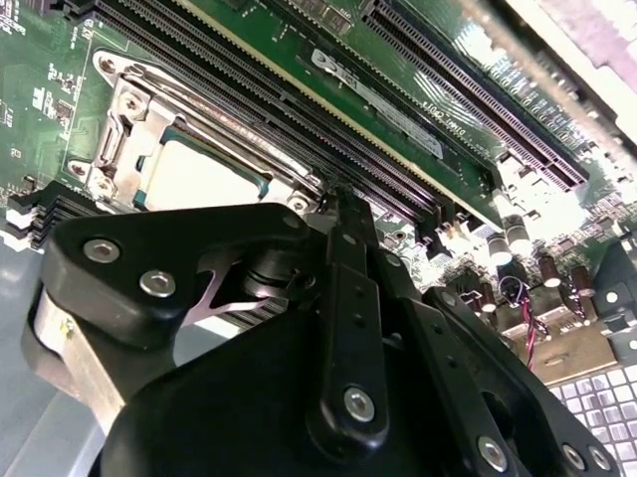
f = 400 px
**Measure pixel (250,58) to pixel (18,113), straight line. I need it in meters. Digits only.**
0.101

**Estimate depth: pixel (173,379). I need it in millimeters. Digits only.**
63

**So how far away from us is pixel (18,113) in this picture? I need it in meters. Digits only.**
0.153

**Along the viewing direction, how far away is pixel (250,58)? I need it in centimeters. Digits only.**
12.3

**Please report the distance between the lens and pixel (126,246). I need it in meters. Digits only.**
0.079

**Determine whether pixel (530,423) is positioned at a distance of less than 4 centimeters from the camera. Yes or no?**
no

